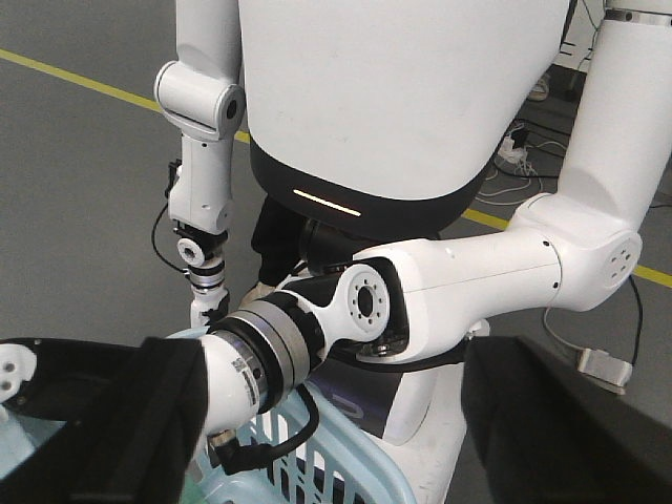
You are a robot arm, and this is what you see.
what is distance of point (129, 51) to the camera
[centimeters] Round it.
Roughly 262 cm.
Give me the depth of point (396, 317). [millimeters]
Roughly 362 mm.
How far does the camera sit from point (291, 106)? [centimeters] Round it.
Roughly 47 cm.
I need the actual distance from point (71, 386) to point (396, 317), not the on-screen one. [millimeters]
Roughly 203 mm.
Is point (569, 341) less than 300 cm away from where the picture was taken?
Yes.
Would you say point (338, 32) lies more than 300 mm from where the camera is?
Yes.
